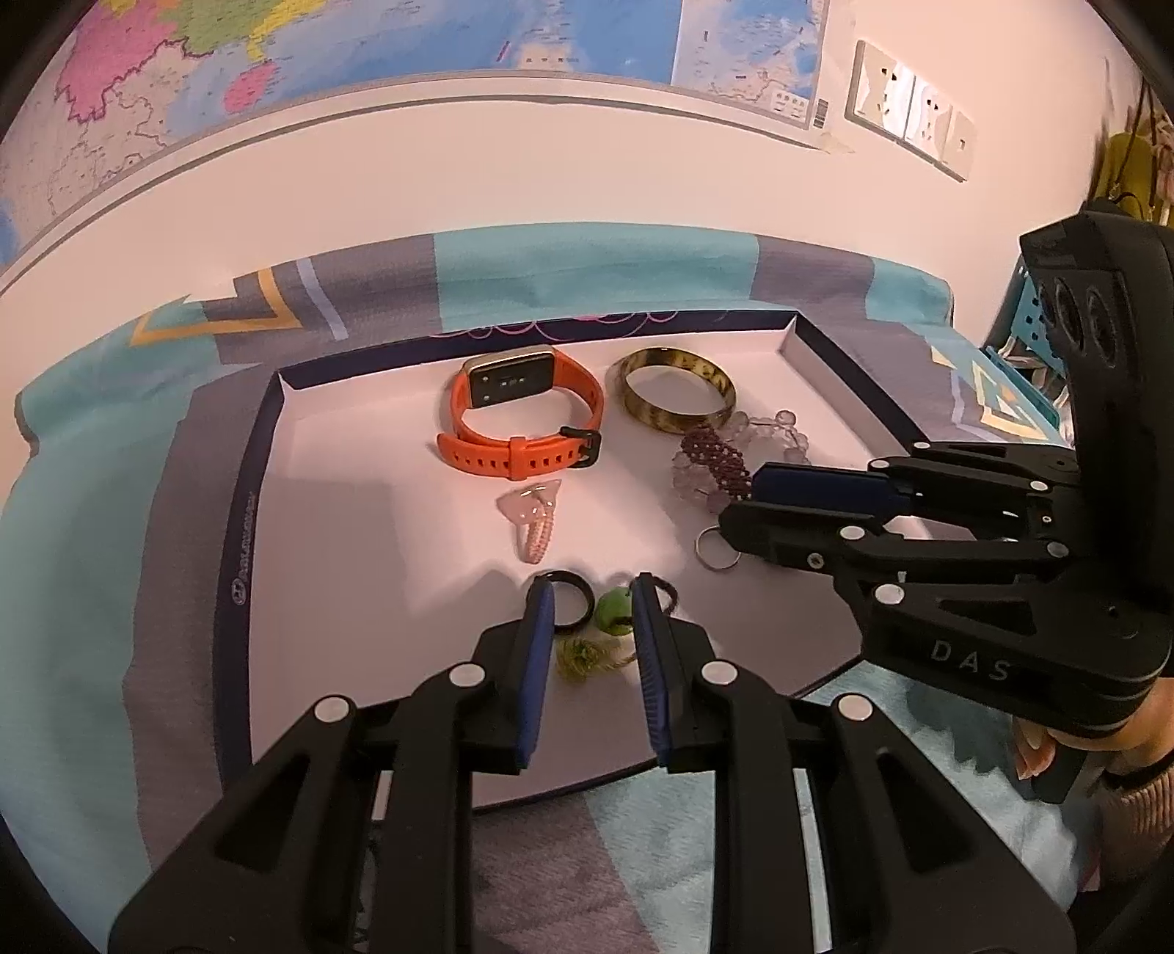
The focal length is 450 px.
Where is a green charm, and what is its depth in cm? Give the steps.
Location: (613, 610)
Endpoints: (613, 588), (613, 635)
Size in pixels = 635 - 588 = 47 px
Physical size ≈ 1.5 cm
Depth = focal length * physical size / size in pixels = 450 * 1.5 / 47 = 14.4 cm
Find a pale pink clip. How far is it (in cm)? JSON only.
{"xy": [527, 508], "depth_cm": 16.5}
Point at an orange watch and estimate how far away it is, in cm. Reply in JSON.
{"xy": [495, 379], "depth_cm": 19.5}
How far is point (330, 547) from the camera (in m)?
0.146
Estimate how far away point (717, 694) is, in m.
0.072
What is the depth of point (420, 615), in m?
0.134
